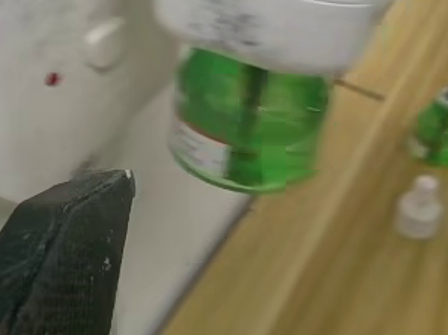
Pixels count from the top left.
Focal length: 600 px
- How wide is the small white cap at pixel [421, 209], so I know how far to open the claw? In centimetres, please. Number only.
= 2.7
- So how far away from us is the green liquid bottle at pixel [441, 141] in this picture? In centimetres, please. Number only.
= 42.0
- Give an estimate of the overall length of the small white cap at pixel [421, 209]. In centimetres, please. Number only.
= 3.9
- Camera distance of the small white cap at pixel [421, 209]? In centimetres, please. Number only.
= 37.5
